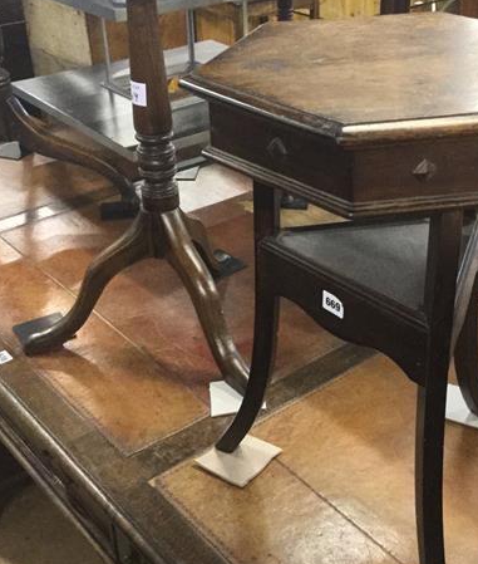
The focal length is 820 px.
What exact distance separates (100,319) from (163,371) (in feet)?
0.82

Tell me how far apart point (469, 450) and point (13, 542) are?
1298 millimetres

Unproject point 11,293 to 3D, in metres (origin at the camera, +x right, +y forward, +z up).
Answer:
(-0.52, 1.90, -0.02)

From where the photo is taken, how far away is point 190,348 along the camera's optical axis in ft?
5.55

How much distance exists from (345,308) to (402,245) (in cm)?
13

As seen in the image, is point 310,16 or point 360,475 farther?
point 310,16

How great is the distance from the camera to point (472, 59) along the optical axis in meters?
1.00

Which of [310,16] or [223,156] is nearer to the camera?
[223,156]

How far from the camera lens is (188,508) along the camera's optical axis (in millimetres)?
1303

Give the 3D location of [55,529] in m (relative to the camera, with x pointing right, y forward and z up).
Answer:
(-0.48, 2.20, -0.64)

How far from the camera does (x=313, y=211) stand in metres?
2.22

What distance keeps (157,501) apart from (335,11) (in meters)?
3.17

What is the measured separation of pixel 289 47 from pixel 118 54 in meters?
2.23

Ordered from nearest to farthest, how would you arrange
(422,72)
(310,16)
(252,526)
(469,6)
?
(422,72), (252,526), (310,16), (469,6)

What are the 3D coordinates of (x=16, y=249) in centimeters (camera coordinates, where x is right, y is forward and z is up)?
(-56, 209, 8)

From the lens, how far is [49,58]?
124 inches

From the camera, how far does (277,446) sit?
1.42m

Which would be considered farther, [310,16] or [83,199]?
[310,16]

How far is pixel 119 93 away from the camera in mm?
2301

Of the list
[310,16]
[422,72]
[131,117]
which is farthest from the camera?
[310,16]

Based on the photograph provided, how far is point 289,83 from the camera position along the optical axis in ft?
3.17

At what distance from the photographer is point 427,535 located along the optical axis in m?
1.04

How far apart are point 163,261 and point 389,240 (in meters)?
0.98
